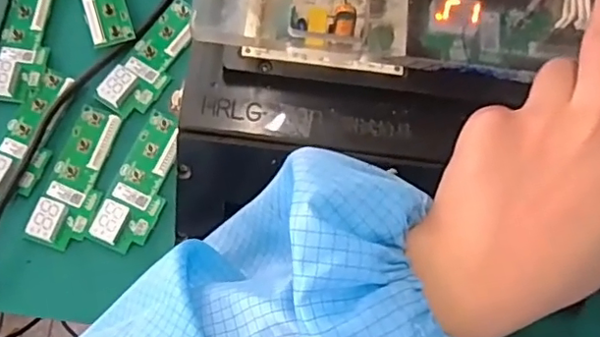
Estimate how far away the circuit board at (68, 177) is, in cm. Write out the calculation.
Edges: (110, 111), (46, 245)
True size ≈ 10.0 cm
Size in pixels = √((110 - 46)² + (245 - 111)²) = 148 px
Focal length ≈ 570 px
Depth = focal length · true size / size in pixels = 570 · 10.0 / 148 = 38.5 cm
